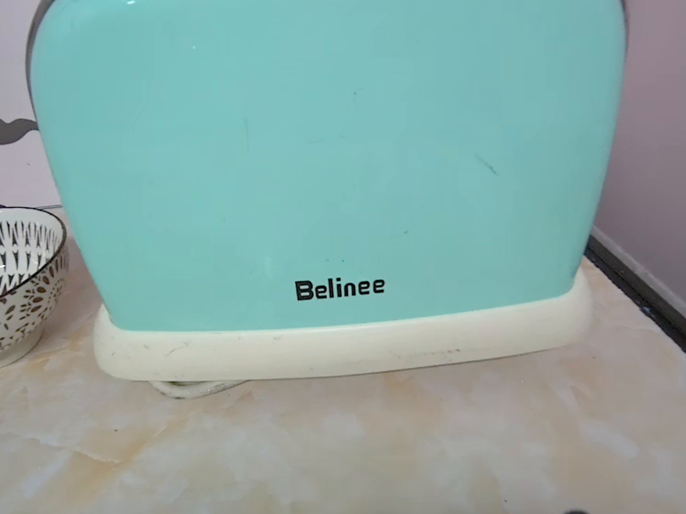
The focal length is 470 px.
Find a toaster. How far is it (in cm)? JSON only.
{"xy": [323, 132], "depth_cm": 18.2}
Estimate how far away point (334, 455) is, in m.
0.228
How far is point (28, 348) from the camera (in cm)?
28.4
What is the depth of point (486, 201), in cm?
20.4
